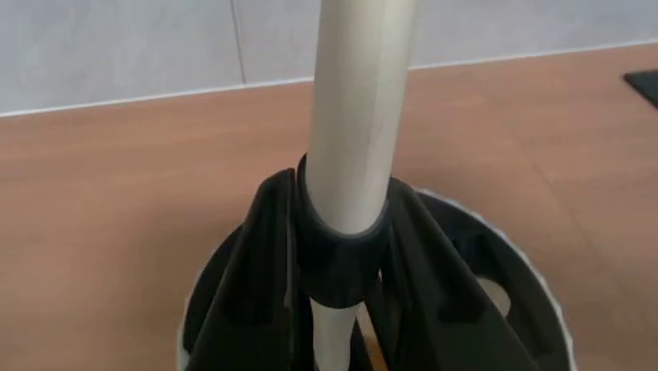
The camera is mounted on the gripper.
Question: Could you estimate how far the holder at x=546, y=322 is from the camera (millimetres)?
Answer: approximately 163 millimetres

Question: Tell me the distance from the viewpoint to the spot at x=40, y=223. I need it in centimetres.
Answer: approximately 42.5 centimetres

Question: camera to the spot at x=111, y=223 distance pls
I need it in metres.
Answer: approximately 0.430 metres

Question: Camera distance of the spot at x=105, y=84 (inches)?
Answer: approximately 22.1 inches

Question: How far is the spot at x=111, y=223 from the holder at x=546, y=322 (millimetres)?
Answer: approximately 400 millimetres

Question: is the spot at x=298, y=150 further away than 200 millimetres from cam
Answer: yep

